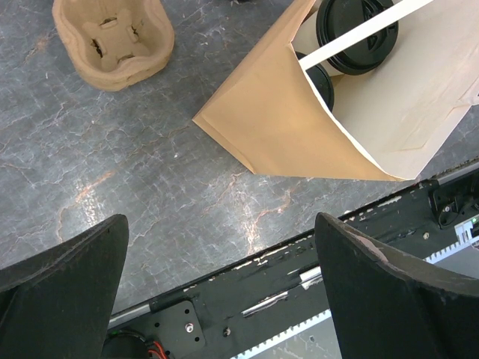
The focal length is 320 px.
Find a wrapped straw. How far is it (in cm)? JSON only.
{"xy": [381, 21], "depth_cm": 26.0}
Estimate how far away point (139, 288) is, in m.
0.406
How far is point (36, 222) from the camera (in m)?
0.373
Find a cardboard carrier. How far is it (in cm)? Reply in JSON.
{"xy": [113, 41], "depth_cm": 36.0}
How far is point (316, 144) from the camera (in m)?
0.218
